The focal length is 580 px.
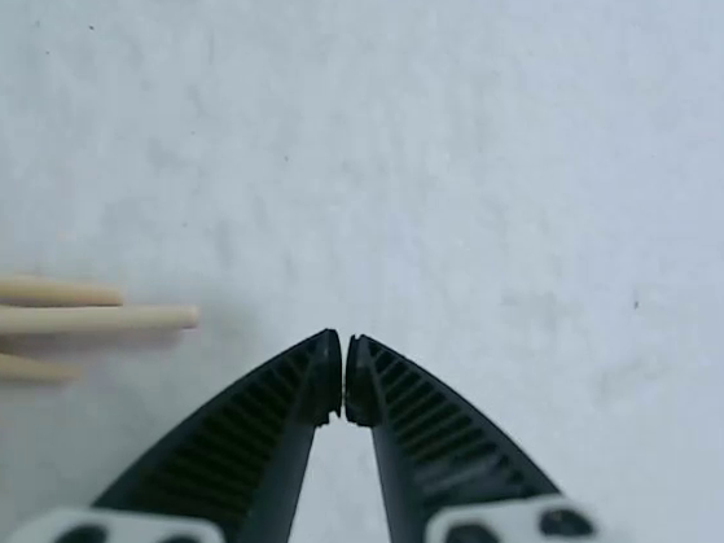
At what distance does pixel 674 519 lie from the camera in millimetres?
213

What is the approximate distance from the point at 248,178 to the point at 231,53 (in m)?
0.04

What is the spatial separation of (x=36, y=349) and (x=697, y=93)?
263 millimetres

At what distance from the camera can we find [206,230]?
0.16m

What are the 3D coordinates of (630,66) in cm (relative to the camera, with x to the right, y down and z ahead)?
(11.0, -8.4, 23.6)

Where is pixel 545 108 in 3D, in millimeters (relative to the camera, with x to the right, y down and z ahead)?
(69, -62, 218)

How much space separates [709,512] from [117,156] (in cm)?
23.9

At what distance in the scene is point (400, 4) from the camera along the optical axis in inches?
7.92

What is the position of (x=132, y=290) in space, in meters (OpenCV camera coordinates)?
(-0.058, 0.005, 0.149)

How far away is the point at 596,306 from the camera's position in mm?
216

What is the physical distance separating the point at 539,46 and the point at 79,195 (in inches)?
6.70

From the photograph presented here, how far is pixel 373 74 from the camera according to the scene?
0.631 feet

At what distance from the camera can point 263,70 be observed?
0.18 metres

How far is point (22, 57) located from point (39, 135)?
0.070 feet

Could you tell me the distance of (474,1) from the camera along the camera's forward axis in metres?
0.21

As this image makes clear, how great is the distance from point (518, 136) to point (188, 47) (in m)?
0.12

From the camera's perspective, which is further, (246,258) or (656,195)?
(656,195)

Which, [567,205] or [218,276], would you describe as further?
[567,205]

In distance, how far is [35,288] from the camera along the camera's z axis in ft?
0.46

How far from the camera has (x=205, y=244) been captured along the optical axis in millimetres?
158

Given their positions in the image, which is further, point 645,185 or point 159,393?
point 645,185
